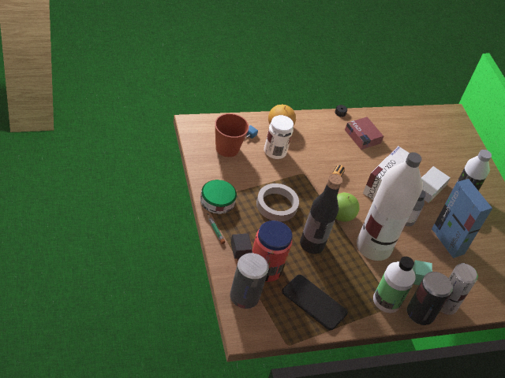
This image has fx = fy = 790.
Give the 3D distance separating the cup at (230, 129) and point (197, 257). Round it.
3 feet
Give the 3D distance separating the jar at (273, 246) and point (9, 36). Round it.
5 feet
Give the 3D distance separating the bottle at (321, 217) and point (279, 130). Round it.
1 foot
Give the 3D distance separating point (241, 235) and point (147, 265). Round it.
3 feet
